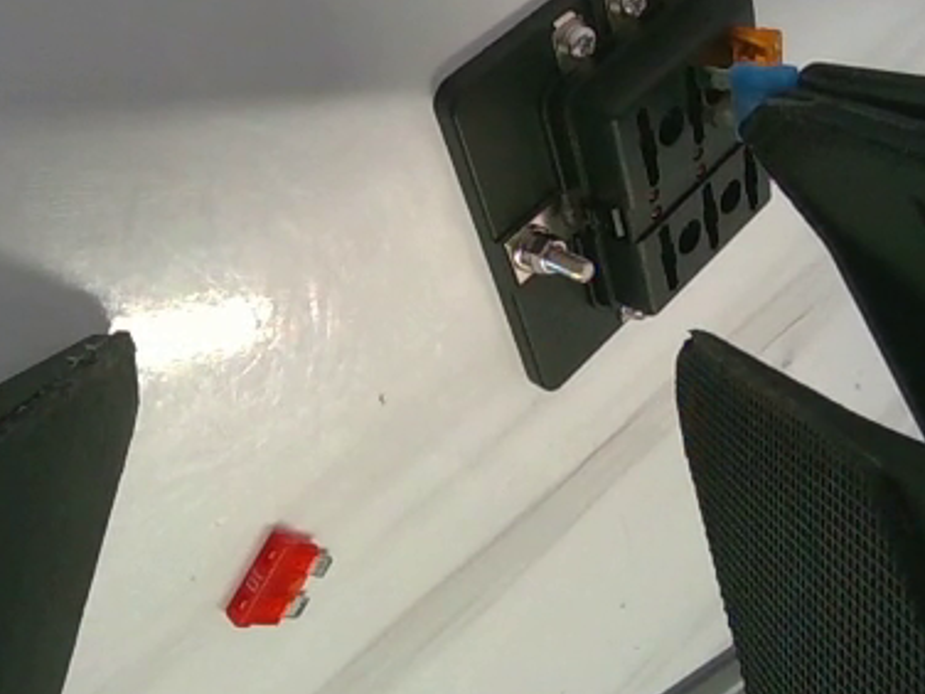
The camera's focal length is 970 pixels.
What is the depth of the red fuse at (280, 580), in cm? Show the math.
Actual span ≈ 2.1 cm
Opposite edges: (254, 626), (308, 532)
Apparent span = √((308 − 254)² + (626 − 532)²) = 108 px
Depth = focal length × actual span / apparent span = 970 × 2.1 / 108 = 18.9 cm
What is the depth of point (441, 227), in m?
0.185
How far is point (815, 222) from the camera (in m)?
0.176
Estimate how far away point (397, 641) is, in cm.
22.6
